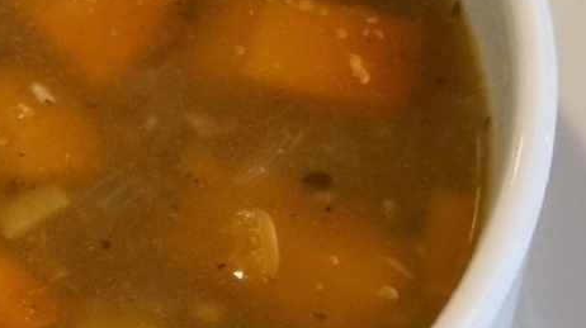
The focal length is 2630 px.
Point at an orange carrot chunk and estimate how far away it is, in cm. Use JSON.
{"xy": [308, 47], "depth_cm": 33.8}
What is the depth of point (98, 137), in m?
0.332
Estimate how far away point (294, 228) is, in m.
0.321
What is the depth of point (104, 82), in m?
0.338
